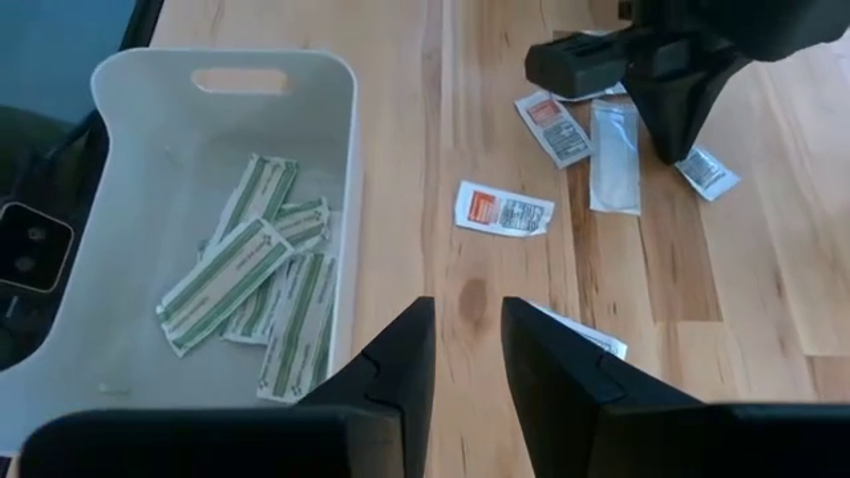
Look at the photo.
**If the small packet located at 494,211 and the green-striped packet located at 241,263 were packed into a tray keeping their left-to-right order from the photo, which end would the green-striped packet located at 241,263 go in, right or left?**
left

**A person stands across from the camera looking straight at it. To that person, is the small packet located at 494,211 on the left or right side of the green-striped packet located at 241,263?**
left

